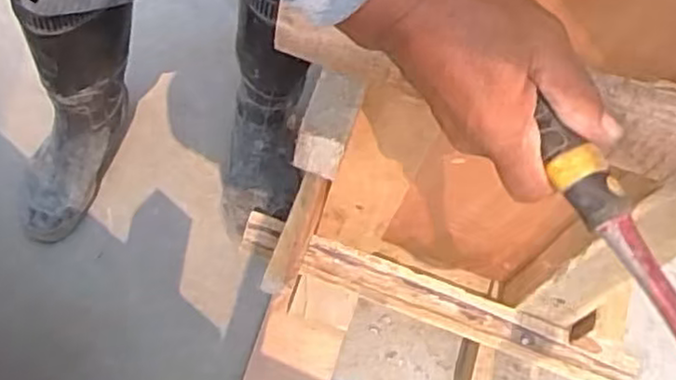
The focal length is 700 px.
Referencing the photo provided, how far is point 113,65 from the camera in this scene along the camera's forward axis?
777 millimetres

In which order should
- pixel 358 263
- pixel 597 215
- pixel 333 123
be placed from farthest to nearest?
1. pixel 358 263
2. pixel 333 123
3. pixel 597 215

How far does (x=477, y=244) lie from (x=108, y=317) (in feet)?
1.57

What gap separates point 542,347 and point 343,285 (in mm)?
238

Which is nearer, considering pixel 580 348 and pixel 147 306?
pixel 580 348

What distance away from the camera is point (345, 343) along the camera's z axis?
2.939ft

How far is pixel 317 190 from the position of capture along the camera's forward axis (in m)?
0.79

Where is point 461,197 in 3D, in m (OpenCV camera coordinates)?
(0.130, 0.009, 0.762)

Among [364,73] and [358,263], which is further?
[358,263]

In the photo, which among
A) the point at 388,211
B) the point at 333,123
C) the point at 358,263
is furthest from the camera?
the point at 358,263

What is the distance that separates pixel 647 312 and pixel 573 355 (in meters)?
0.21

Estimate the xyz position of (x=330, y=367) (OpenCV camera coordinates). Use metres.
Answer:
(-0.011, 0.222, 0.872)

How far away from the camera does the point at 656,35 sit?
1.707 feet

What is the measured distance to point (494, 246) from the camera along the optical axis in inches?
32.52

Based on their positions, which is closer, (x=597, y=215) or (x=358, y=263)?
(x=597, y=215)

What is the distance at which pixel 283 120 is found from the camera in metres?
0.91

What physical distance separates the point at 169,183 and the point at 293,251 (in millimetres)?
293

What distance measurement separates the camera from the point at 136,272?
92.3 cm

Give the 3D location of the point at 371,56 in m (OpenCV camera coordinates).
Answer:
(0.023, -0.093, 0.496)

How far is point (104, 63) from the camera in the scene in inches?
30.00

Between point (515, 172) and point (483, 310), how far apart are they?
490 millimetres

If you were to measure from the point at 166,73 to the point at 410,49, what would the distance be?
0.76 metres

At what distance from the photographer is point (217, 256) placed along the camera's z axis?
0.93m
